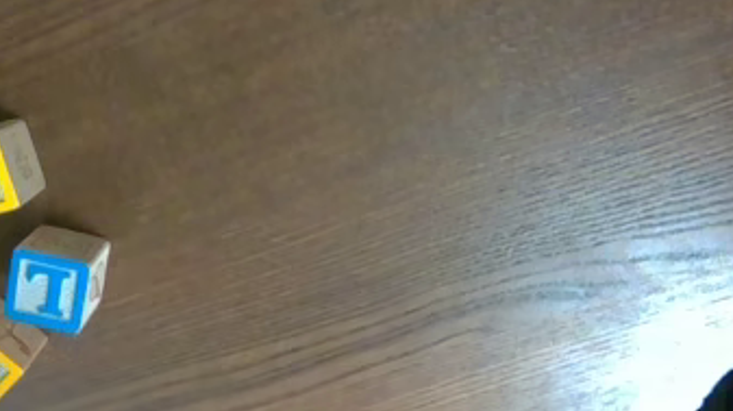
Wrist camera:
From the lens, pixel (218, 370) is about 31.2 cm away.
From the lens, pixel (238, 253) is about 29.7 cm away.
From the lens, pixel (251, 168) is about 28.8 cm away.
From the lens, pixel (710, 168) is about 30.8 cm away.
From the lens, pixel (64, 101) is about 27.2 cm away.
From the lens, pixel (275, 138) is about 28.5 cm away.
